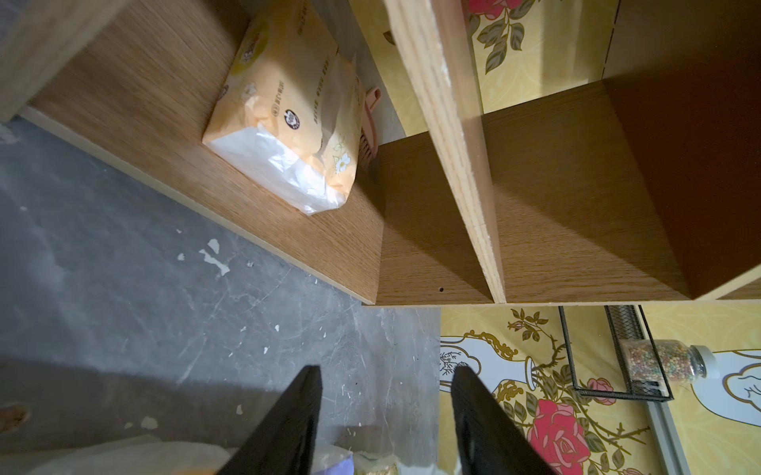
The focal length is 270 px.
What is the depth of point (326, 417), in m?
0.26
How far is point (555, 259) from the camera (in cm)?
27.1
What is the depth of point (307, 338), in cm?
25.1
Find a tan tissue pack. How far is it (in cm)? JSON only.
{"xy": [283, 126], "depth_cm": 15.7}
